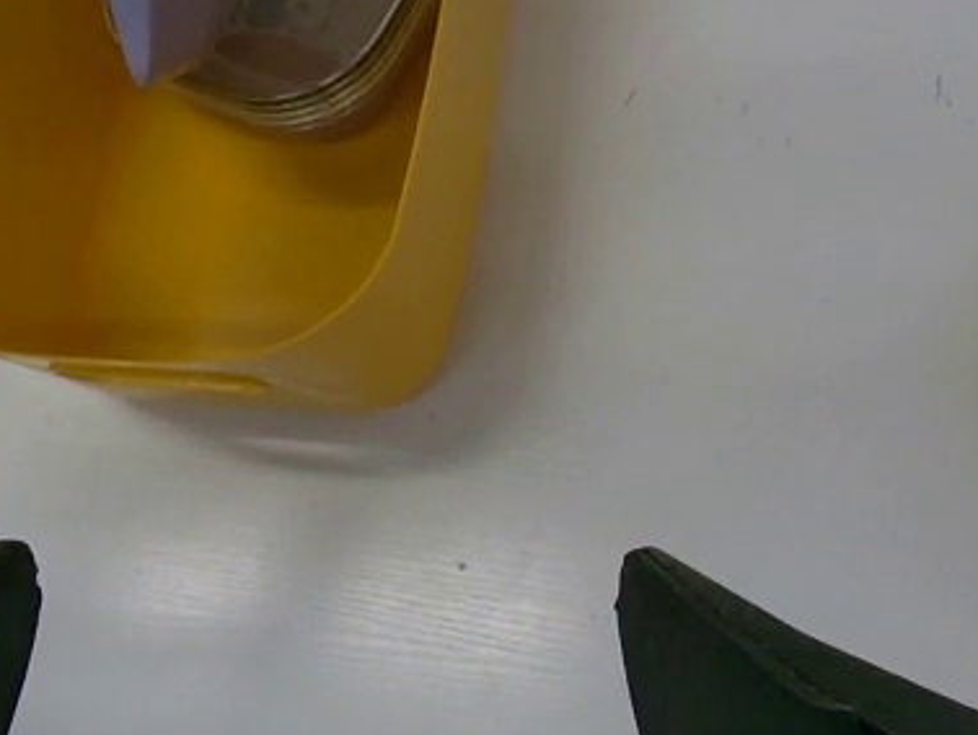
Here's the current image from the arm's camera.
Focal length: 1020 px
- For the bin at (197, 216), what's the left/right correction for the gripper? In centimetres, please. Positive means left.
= 7.4
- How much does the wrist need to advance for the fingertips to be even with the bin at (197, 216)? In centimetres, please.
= 30.8
